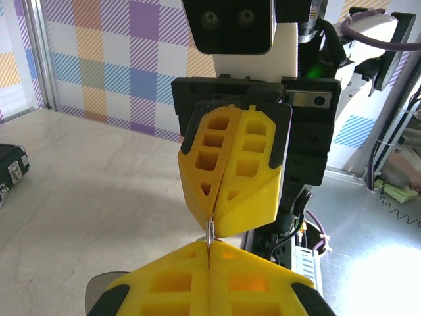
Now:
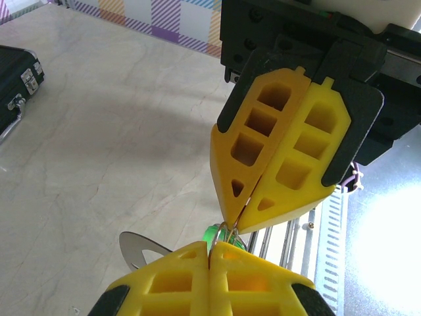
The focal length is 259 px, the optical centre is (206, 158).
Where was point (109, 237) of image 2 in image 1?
out of view
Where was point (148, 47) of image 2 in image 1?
[127, 139]
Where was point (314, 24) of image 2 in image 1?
moved
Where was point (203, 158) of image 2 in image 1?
[179, 233]
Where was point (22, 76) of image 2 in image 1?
[8, 167]
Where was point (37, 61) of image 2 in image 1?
[24, 154]
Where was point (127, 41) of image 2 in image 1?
[108, 135]
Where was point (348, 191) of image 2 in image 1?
[319, 254]
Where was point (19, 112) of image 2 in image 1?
[1, 201]
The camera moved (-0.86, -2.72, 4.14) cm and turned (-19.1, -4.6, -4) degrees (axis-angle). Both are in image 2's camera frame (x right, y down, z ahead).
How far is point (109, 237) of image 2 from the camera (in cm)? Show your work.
Same point in image 1: out of view, so can't triangulate
Depth by eye ≈ 34.6 cm
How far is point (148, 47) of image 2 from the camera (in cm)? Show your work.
Same point in image 1: (127, 139)
Lens distortion: small
With the camera's turn undone = (127, 139) rotated by (19.1, 4.6, 4) degrees = (148, 43)
Shift in y = 43 − 47 = -4 px, too small to triangulate
Depth by eye ≈ 64.7 cm
